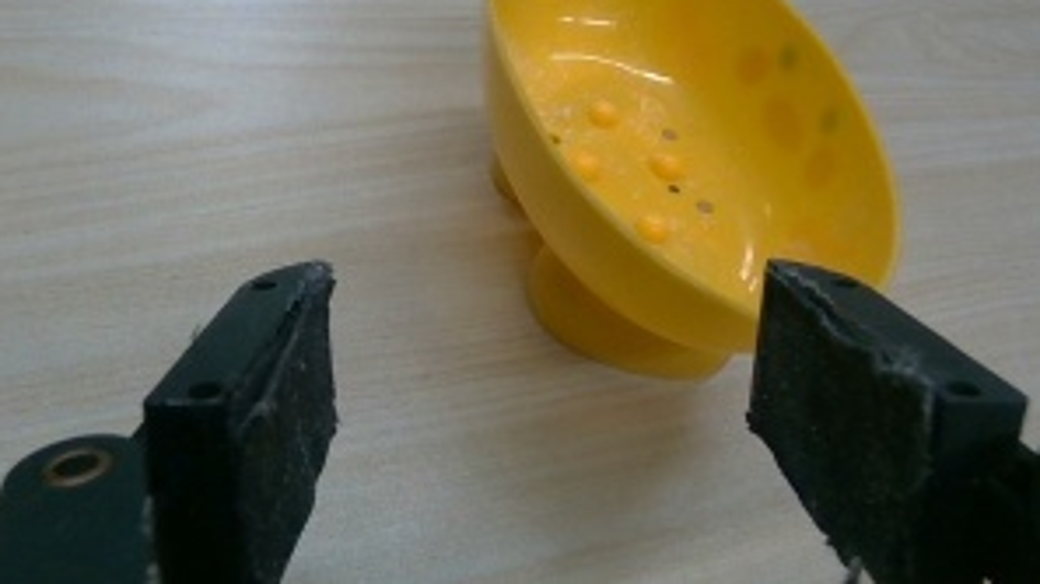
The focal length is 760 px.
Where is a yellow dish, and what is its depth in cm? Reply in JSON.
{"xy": [688, 117], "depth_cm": 19.1}
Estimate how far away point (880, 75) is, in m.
0.268
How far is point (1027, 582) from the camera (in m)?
0.063
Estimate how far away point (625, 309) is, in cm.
13.8
